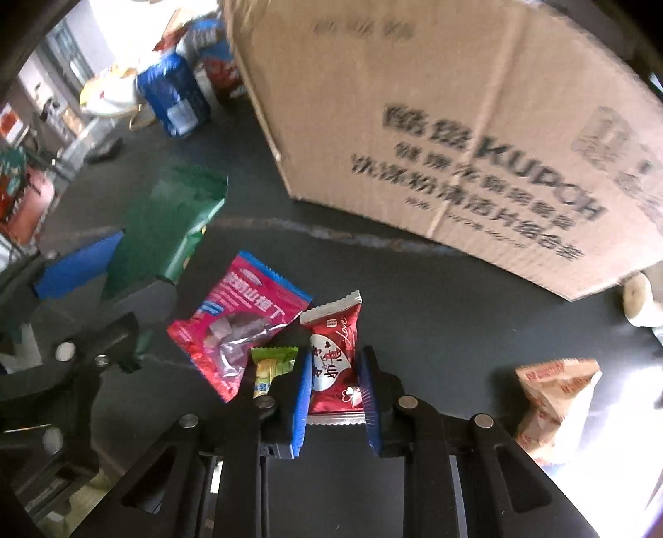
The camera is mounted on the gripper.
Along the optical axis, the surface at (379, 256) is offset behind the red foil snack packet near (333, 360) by 52 millimeters.
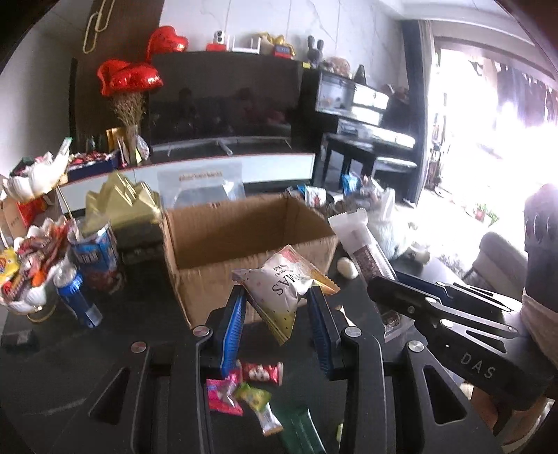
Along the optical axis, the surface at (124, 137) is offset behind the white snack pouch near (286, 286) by 977 millimeters.
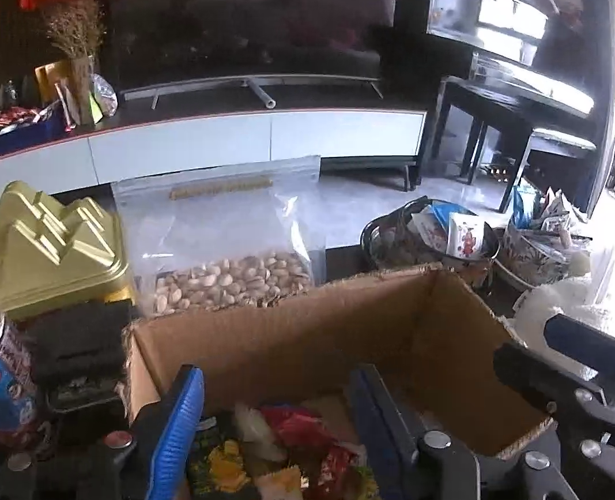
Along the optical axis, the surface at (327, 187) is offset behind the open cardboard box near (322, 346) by 1249 millimeters.
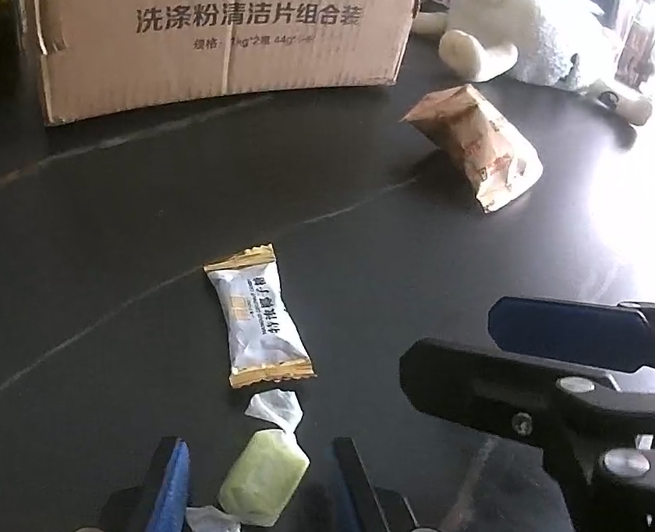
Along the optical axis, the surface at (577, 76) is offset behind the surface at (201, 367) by 305 millimeters.
